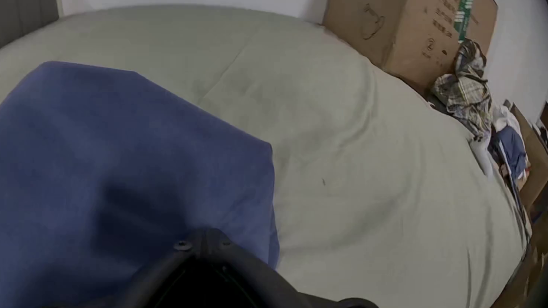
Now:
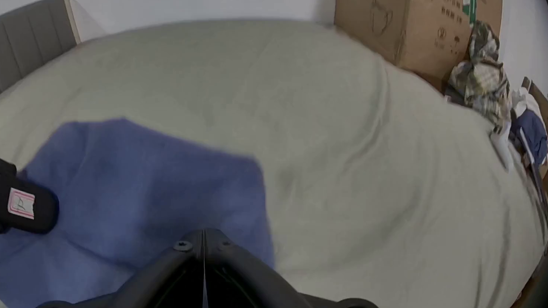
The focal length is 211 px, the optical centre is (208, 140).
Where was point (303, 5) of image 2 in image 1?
[294, 2]
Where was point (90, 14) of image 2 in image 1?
out of view
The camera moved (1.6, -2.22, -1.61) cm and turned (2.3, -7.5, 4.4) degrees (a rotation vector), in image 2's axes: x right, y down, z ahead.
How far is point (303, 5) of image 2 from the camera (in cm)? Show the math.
In image 1: (294, 2)
Lens distortion: too large to triangulate
Estimated depth ≈ 83.4 cm
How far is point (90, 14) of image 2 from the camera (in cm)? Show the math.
In image 1: out of view, so can't triangulate
Estimated depth ≈ 102.0 cm
